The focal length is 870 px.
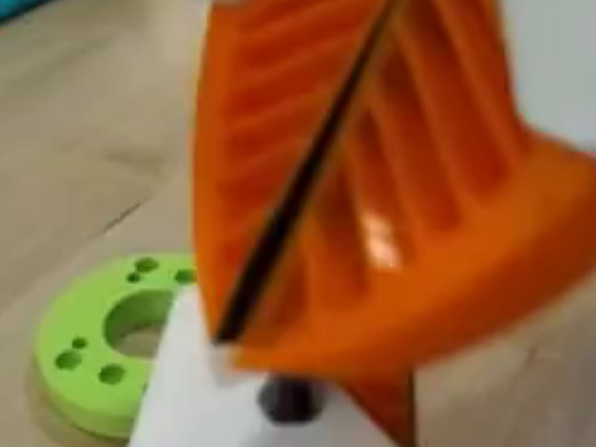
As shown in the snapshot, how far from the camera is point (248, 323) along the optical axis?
0.451 feet

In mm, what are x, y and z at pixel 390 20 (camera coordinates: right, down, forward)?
(15, -33, 138)

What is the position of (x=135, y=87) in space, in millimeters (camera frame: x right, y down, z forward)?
(-98, -83, 548)

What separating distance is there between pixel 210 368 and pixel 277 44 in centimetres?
6.3

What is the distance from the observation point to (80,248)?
43.5cm

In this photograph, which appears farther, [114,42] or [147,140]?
[114,42]

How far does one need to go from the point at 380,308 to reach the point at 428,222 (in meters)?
0.014

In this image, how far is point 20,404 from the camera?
1.197 feet

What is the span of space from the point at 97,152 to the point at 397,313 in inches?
15.69

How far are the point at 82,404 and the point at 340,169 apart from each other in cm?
23.1

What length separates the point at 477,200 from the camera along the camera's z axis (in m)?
0.117

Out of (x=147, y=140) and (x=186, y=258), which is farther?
(x=147, y=140)

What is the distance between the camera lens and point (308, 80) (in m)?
0.155

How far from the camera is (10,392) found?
369mm

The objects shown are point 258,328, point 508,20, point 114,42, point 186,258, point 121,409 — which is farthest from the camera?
point 114,42

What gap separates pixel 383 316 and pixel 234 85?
0.202ft

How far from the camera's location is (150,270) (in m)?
0.400

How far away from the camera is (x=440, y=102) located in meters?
0.128

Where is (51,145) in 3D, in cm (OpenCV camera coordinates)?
(-13.4, -4.4, 50.1)

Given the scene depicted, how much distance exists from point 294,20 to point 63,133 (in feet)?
1.243

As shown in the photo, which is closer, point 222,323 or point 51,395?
point 222,323

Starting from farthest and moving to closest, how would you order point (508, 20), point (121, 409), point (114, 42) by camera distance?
1. point (114, 42)
2. point (121, 409)
3. point (508, 20)

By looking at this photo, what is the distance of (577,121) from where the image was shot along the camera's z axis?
0.326 ft
